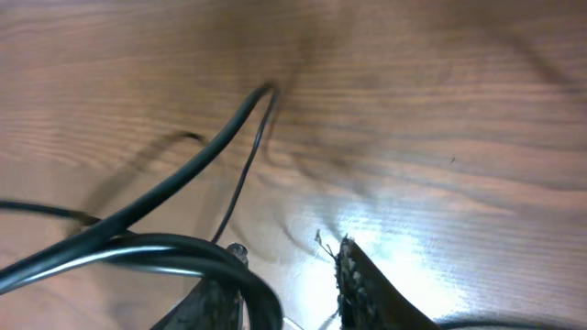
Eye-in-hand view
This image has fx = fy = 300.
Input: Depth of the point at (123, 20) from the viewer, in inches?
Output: 14 inches
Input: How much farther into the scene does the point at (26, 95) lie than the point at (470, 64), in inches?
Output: 10 inches
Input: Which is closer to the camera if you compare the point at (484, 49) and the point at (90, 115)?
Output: the point at (484, 49)
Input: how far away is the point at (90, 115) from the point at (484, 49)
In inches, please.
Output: 18 inches
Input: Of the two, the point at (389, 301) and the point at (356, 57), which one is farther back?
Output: the point at (356, 57)
